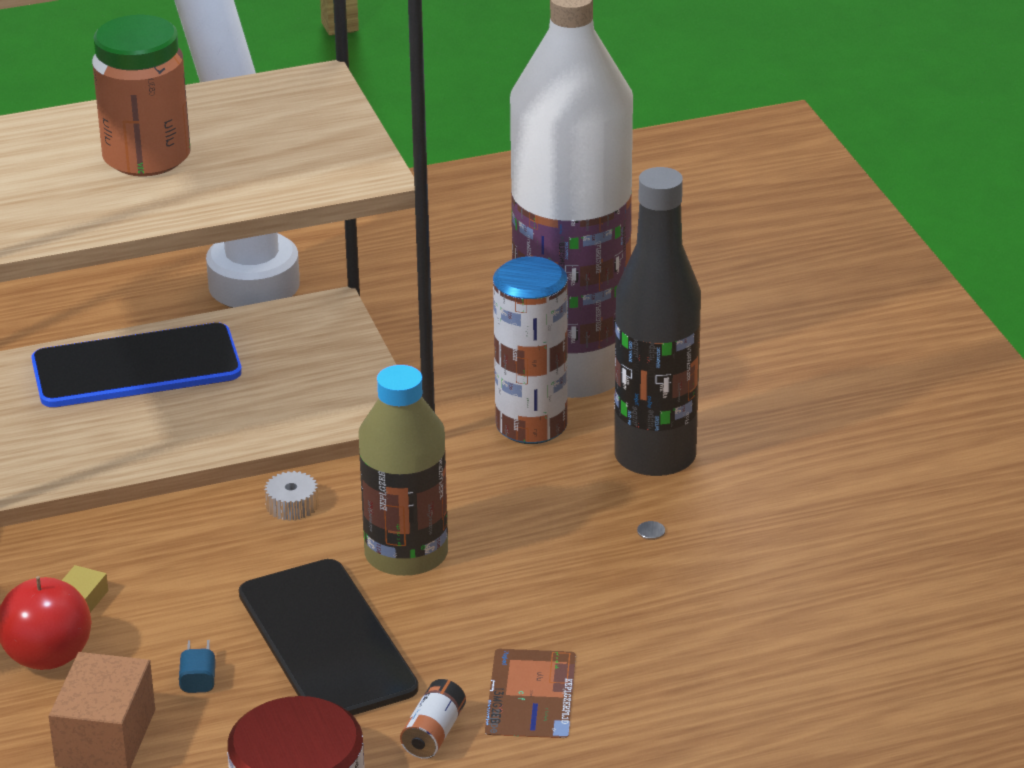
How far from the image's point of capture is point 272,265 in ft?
7.54

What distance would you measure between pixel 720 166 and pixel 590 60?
1.419ft

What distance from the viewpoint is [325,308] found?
2285mm

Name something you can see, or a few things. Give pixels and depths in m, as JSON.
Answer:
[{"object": "gear", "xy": [291, 496], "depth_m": 2.080}, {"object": "bottle", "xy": [403, 477], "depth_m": 1.983}]

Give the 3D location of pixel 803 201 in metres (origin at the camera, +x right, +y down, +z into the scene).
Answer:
(0.241, -0.151, 2.437)

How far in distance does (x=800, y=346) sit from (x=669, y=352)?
0.23m

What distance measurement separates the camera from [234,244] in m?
2.29

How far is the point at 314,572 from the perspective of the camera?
2.02 metres

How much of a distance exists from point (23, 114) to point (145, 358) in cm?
20.9

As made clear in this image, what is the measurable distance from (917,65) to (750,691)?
2.55m

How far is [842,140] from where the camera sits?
164.07 inches

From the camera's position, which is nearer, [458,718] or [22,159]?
[458,718]

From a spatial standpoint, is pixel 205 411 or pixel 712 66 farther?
pixel 712 66

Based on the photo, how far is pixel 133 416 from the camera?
216.8 centimetres

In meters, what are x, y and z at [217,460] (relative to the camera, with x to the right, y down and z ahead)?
(-0.212, 0.055, 2.121)

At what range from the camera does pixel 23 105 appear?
4.28 meters

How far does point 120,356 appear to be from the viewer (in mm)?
2219

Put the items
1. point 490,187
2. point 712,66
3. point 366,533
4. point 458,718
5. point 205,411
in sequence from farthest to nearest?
1. point 712,66
2. point 490,187
3. point 205,411
4. point 366,533
5. point 458,718
